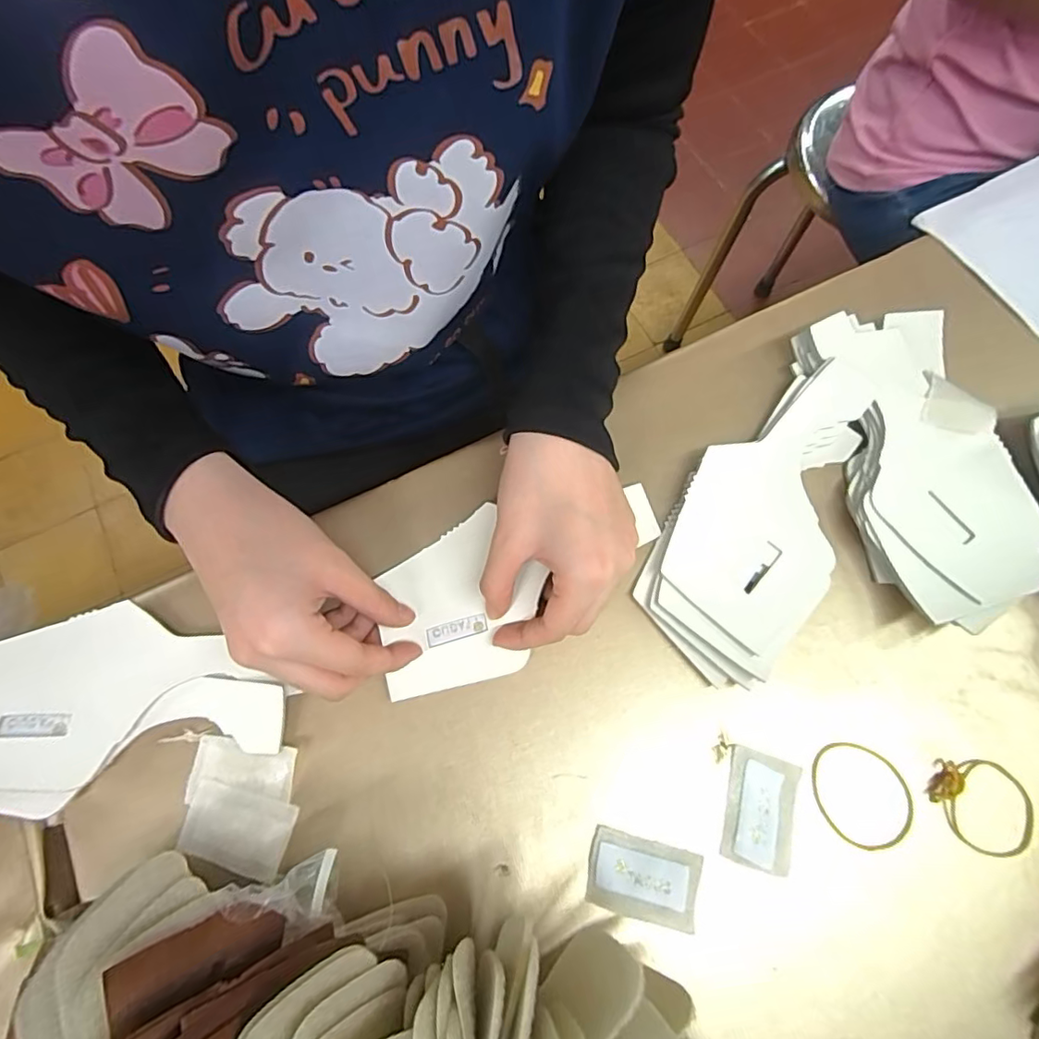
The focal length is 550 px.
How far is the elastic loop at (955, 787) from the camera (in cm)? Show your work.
Endpoints: (928, 800), (1031, 800)
Actual size ≈ 5.2 cm
Size in pixels = 1031 - 928 = 103 px
Distance from the camera = focal length × actual size / size in pixels = 550 × 5.2 / 103 = 27.8 cm
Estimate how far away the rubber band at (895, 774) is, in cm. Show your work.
Endpoints: (860, 744), (860, 851)
Actual size ≈ 5.5 cm
Size in pixels = 851 - 744 = 107 px
Distance from the camera = focal length × actual size / size in pixels = 550 × 5.5 / 107 = 28.3 cm
